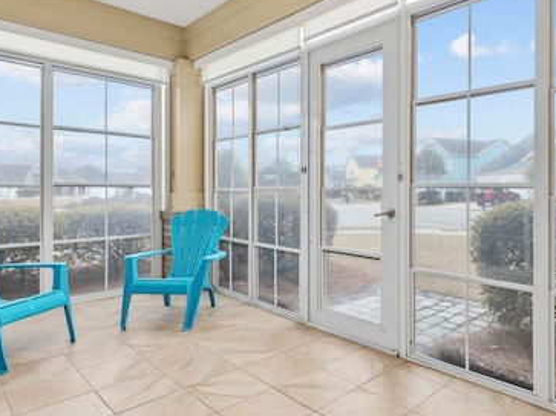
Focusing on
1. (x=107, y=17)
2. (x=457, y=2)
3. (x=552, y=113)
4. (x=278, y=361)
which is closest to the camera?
(x=552, y=113)

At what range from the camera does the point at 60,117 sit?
13.1 feet

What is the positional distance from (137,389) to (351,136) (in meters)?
2.02

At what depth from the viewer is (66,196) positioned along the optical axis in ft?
13.2

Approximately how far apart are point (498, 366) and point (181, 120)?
3605mm

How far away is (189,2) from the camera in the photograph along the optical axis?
148 inches

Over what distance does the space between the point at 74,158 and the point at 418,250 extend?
331 cm

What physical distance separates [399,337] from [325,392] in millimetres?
637

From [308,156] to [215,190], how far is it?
1517 millimetres

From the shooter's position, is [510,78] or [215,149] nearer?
[510,78]

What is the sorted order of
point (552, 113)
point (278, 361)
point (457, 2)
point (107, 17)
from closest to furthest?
point (552, 113), point (457, 2), point (278, 361), point (107, 17)

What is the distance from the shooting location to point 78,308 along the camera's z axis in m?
3.89

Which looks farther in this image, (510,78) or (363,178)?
(363,178)

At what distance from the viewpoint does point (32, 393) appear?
7.59ft

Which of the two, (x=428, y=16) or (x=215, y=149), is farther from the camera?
(x=215, y=149)

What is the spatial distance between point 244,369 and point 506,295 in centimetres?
154

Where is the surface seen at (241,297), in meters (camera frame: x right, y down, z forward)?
(-0.32, 0.85, 3.94)

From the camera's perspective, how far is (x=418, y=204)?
238 cm

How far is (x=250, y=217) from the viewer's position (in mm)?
3817

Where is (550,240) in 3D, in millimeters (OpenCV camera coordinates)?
(1322, 160, 1770)

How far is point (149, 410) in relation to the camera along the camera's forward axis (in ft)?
6.78

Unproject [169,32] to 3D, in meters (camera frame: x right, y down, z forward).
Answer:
(-1.09, -1.83, 4.30)

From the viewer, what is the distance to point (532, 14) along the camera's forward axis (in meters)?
1.82
